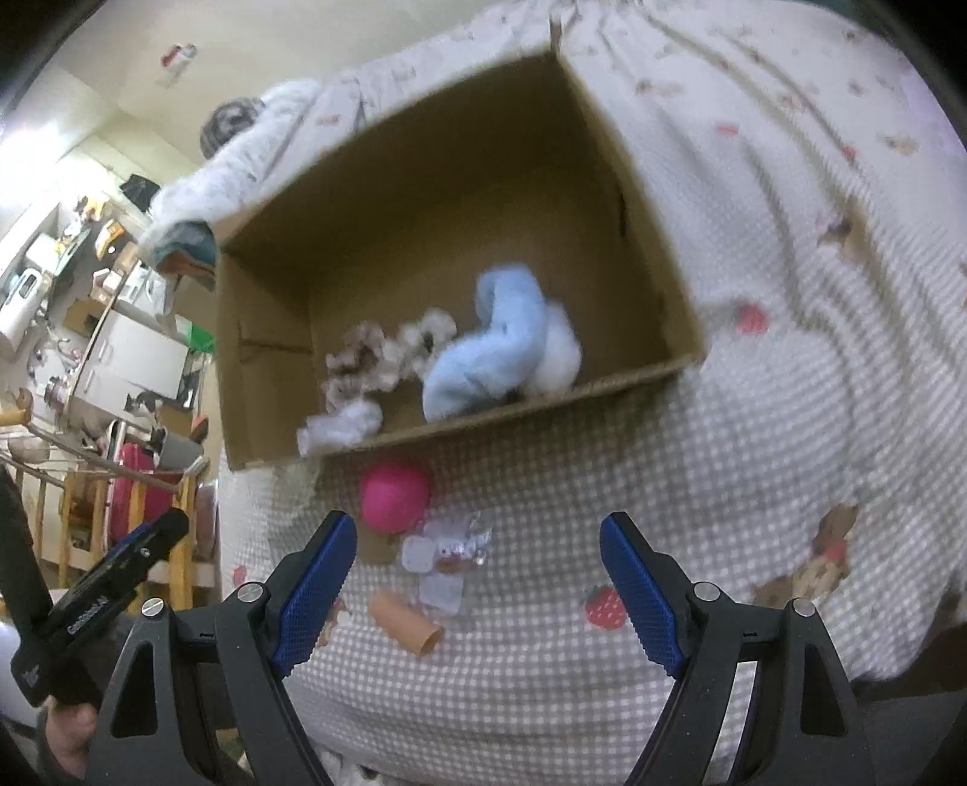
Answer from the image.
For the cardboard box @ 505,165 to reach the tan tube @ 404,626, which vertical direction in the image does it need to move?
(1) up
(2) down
(2) down
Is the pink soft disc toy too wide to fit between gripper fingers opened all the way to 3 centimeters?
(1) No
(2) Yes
(2) Yes
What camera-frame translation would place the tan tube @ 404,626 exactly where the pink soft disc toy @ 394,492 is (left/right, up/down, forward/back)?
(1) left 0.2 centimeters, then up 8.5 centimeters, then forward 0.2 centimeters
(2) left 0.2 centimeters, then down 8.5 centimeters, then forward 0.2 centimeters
(1) left 0.2 centimeters, then up 8.5 centimeters, then forward 0.2 centimeters
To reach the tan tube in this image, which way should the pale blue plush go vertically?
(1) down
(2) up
(1) down
